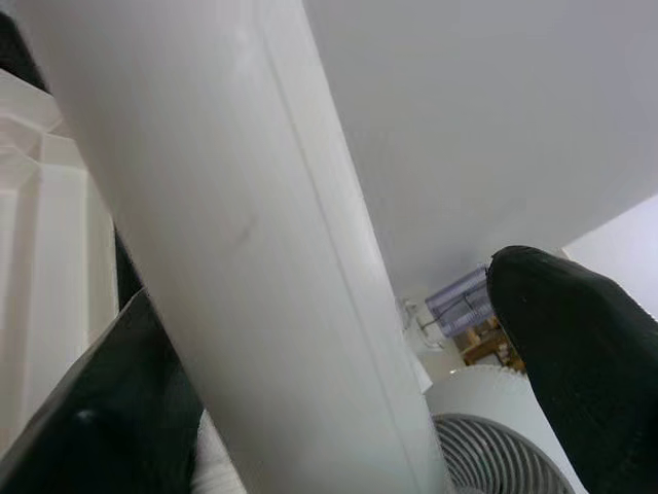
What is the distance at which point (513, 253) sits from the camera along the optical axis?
9.4cm

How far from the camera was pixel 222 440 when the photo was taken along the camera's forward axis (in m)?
0.068

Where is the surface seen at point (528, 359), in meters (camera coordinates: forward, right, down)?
(0.085, 0.040, 0.023)

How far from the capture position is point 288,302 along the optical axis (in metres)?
0.058

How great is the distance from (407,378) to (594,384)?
0.030 meters

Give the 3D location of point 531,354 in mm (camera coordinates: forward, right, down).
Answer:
(84, 40, 22)

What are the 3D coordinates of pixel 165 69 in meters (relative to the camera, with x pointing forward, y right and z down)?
(0.056, -0.022, -0.024)

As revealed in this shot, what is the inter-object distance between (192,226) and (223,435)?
0.034 meters

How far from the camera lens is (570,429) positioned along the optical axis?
7.2cm

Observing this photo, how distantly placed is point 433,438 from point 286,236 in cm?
4.4

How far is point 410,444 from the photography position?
6.4 centimetres

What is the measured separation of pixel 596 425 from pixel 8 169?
35.1 cm

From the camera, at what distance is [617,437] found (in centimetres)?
6.2

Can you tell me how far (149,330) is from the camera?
0.218 ft

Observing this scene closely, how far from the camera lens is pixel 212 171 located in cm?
5.8

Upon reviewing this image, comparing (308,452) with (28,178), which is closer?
(308,452)

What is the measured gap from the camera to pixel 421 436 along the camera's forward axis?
0.220ft

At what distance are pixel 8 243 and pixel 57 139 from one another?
10.0cm

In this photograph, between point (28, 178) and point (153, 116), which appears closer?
point (153, 116)

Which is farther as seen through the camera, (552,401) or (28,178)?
(28,178)

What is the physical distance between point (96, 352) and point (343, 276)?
4.0cm
